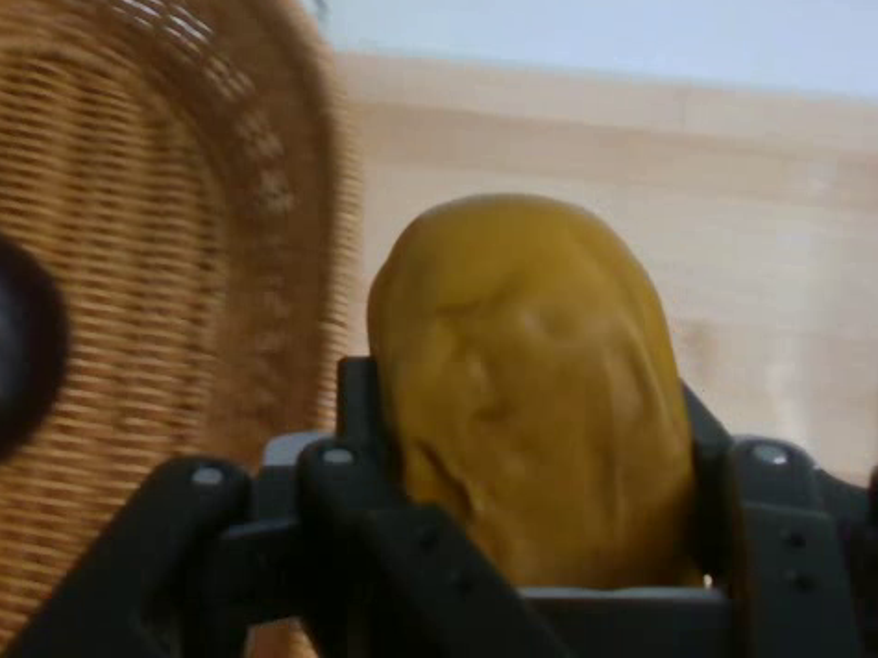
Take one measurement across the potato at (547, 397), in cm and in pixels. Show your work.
True size ≈ 3.8 cm
Edge pixels: (392, 430), (676, 371)
Size in the image = √((676 − 392)² + (430 − 371)²) = 290 px
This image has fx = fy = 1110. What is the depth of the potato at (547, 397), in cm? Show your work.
Distance from the camera = focal length × true size / size in the image = 1110 × 3.8 / 290 = 14.5 cm
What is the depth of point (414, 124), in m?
0.427
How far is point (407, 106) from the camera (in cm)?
42.9
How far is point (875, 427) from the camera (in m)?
0.389
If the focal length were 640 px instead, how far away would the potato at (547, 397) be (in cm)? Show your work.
Distance from the camera = focal length × true size / size in the image = 640 × 3.8 / 290 = 8.4 cm
